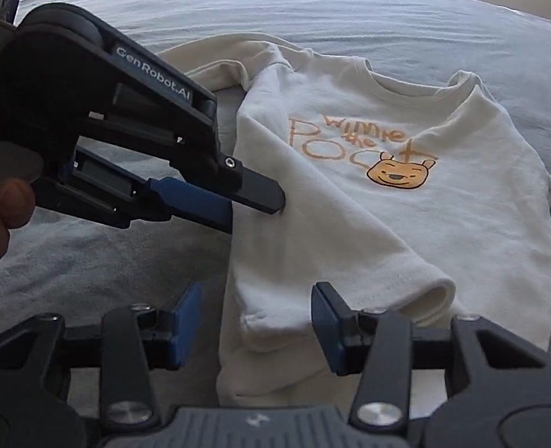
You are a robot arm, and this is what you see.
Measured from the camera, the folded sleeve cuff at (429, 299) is 16.2 centimeters away.
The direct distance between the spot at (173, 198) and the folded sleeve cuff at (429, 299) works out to 13.1 centimeters.
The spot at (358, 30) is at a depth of 68.0 centimeters.
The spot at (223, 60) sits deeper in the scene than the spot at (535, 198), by 15.8 centimeters.
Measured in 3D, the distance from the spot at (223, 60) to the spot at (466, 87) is 25.6 centimeters.
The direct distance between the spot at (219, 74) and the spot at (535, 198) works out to 32.4 centimeters.
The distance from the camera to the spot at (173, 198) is 21.2 centimeters.
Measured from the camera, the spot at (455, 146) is 34.3 centimeters away.
